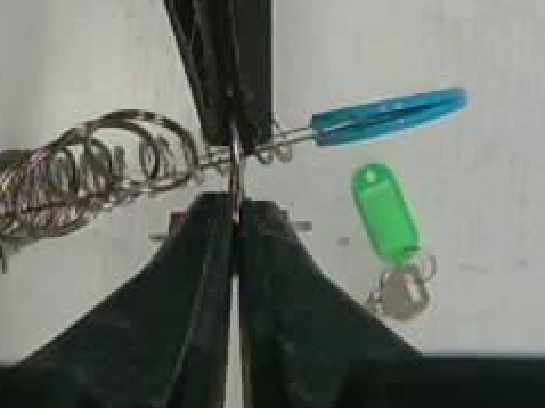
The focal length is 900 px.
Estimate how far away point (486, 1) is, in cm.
45.2
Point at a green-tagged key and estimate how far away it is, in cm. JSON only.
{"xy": [386, 217], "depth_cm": 42.3}
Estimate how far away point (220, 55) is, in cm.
15.5
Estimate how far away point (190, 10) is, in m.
0.148
